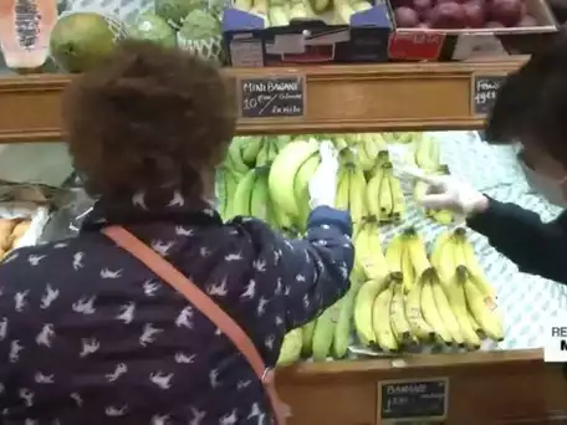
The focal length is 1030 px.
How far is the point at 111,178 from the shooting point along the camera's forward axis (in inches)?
53.5

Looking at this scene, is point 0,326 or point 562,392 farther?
point 562,392

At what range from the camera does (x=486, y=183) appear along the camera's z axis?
2.41 m

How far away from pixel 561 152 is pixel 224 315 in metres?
0.53

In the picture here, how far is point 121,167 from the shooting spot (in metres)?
1.34

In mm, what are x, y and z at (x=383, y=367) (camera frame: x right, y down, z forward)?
(189, 293, 1945)

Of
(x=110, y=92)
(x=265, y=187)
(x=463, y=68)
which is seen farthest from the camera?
(x=265, y=187)

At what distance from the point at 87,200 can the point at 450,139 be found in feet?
3.03

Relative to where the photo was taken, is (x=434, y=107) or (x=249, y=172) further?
(x=249, y=172)

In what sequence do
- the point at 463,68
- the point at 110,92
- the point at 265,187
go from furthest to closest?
1. the point at 265,187
2. the point at 463,68
3. the point at 110,92

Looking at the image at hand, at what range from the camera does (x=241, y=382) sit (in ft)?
4.68

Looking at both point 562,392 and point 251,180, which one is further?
point 251,180

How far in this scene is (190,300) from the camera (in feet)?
4.48

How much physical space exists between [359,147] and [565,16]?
0.79 meters

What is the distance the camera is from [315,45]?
175 cm

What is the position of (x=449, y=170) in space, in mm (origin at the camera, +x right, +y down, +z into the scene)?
(400, -101, 2474)

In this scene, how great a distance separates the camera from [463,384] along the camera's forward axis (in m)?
1.97

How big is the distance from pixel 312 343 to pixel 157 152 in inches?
30.2

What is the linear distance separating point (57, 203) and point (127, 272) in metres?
1.08

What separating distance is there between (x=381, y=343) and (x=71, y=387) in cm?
77

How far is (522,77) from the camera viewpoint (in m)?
1.46

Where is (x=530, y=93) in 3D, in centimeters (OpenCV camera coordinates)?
(35, -17, 145)

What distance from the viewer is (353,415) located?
77.8 inches
